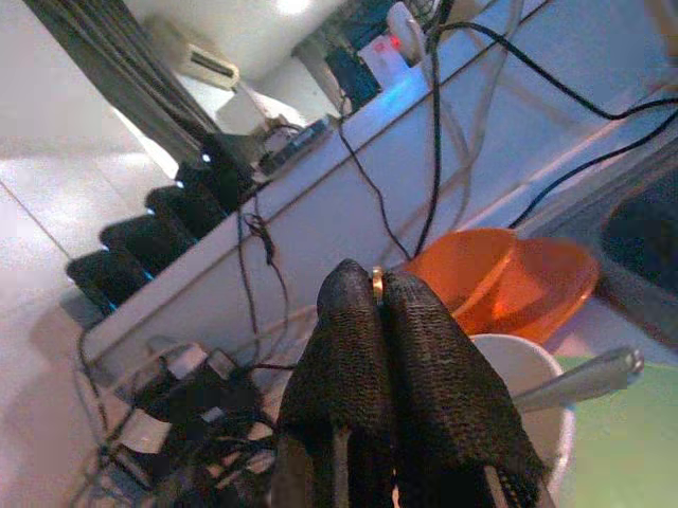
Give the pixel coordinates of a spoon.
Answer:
[583, 375]

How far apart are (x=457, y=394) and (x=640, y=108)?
0.538 metres

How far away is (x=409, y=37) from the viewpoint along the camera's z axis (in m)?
0.497

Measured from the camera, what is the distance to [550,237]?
0.449 metres

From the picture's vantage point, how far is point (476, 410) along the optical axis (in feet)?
0.187

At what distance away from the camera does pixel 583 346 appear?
0.955ft

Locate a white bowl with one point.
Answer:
[524, 386]

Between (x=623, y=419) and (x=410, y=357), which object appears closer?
(x=410, y=357)

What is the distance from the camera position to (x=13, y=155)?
79.8cm

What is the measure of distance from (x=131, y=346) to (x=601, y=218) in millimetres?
649

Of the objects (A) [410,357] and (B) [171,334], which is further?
(B) [171,334]

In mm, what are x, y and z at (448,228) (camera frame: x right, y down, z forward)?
(144, -35, 559)

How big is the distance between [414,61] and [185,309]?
461 millimetres

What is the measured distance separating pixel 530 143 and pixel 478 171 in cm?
7.0

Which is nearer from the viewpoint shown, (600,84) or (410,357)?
(410,357)

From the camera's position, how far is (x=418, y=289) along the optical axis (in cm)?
8.3

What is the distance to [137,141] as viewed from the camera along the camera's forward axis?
46.32 inches

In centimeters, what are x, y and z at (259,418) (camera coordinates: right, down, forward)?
(-9.2, 18.9, 49.1)

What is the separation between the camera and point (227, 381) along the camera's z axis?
56.1cm
